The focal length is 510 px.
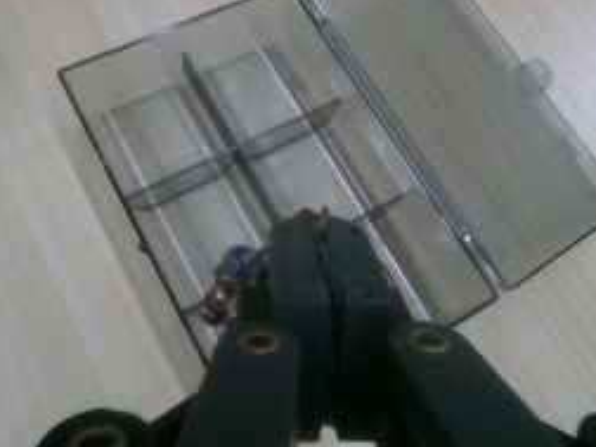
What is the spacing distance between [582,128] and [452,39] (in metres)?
0.092

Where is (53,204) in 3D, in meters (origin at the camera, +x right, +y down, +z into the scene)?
(-0.122, -0.009, 0.248)

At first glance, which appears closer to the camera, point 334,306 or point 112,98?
point 334,306

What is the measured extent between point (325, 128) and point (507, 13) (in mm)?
145

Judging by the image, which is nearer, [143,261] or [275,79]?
[143,261]

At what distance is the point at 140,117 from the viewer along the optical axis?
269mm

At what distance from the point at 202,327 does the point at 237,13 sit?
155 millimetres

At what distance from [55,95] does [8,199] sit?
62 millimetres

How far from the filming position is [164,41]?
0.240m

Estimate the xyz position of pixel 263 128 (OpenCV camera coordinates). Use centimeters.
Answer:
(-1.9, -5.1, 27.8)

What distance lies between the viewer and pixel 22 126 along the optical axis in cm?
25.7

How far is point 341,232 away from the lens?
0.111 meters

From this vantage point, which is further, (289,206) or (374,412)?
(289,206)

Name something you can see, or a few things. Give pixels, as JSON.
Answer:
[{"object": "clear compartment box", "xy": [237, 162]}]

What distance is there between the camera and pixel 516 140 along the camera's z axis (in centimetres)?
30.3

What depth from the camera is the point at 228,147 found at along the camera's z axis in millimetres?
272

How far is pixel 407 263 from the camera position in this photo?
0.877 feet

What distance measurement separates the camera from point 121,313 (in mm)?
238
